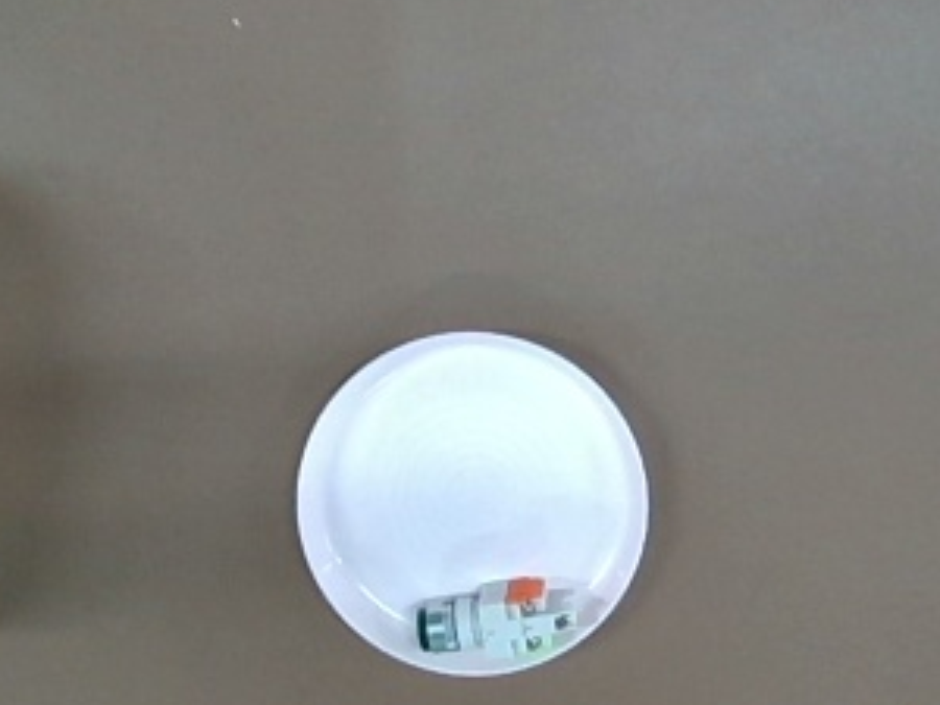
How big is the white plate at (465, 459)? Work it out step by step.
Actual size ≈ 18.2 cm
Opposite edges: (299, 504), (647, 504)
Size in the image = 647 − 299 = 348 px
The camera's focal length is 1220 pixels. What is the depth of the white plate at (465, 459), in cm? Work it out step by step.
Depth = focal length × actual size ÷ size in the image = 1220 × 18.2 ÷ 348 = 63.8 cm
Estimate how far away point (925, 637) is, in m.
0.653
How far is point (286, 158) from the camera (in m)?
0.635
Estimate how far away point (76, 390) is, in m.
0.650
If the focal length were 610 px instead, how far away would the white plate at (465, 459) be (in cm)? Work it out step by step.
Depth = focal length × actual size ÷ size in the image = 610 × 18.2 ÷ 348 = 31.9 cm
